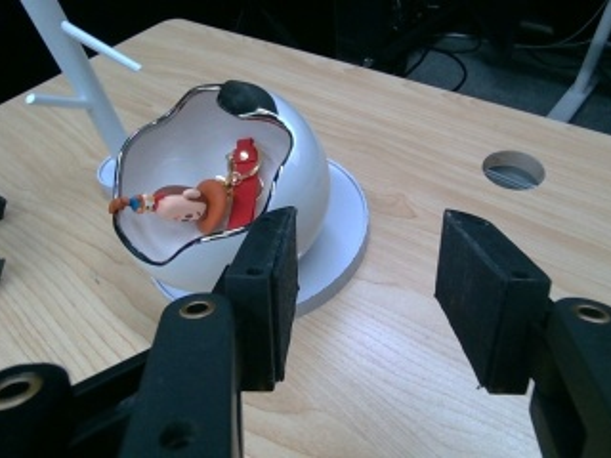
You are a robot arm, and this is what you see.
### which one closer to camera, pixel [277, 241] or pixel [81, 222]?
The closer one is pixel [277, 241].

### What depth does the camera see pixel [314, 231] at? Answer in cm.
It's 24.4 cm away.

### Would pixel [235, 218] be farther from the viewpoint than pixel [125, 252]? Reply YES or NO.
NO

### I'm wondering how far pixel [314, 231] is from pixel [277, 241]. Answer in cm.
It comes to 15.5 cm.

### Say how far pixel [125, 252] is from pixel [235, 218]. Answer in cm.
Roughly 10.6 cm in a straight line.

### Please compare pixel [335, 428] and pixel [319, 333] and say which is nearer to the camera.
Pixel [335, 428] is the nearer one.

